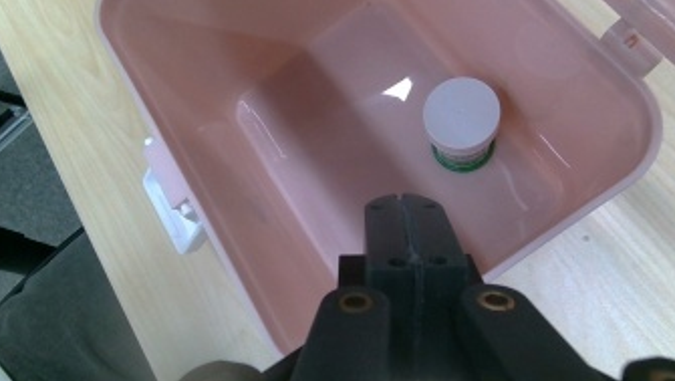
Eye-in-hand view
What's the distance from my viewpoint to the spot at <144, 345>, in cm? 31.3 centimetres
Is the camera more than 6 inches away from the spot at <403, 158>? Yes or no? yes
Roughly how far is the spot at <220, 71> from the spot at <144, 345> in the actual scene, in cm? 19.9 centimetres
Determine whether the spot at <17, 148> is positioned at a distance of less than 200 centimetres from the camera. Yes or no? yes
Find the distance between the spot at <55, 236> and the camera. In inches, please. 47.5 inches
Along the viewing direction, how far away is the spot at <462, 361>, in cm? 7.7 centimetres
